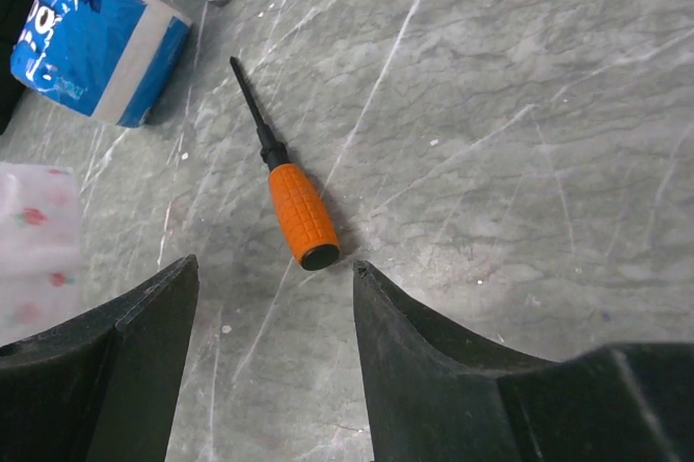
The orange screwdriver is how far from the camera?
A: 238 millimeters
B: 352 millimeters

A

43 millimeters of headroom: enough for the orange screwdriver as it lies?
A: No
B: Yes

B

